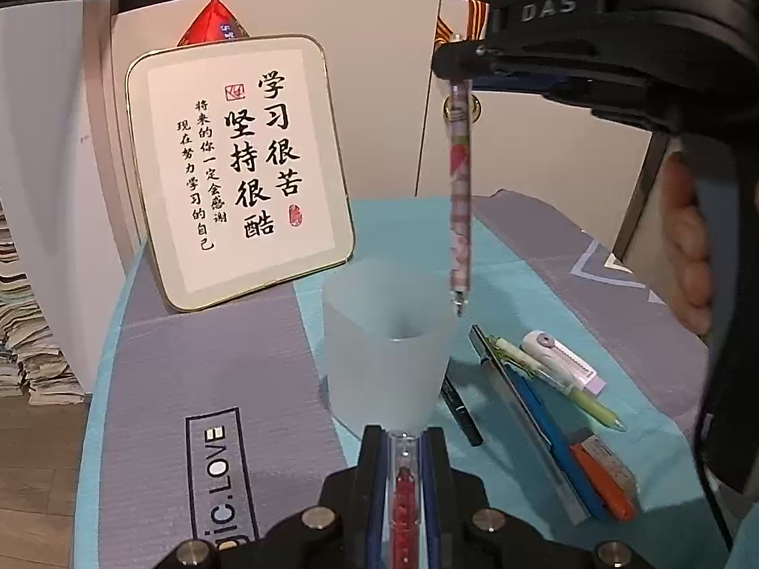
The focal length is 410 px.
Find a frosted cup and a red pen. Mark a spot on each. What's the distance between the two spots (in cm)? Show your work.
Frosted cup: at (397, 378), depth ≈ 21.2 cm
Red pen: at (404, 486), depth ≈ 11.2 cm
Difference in the image plane ≈ 2.2 cm
Depth difference = 21.2 − 11.2 = 10.0 cm
Total distance = √(difference in the image plane² + depth difference²) = √(2.2² + 10.0²) = 10.2 cm
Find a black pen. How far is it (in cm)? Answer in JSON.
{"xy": [452, 399], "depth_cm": 28.5}
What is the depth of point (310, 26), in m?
0.47
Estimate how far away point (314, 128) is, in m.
0.35
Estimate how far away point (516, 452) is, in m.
0.26
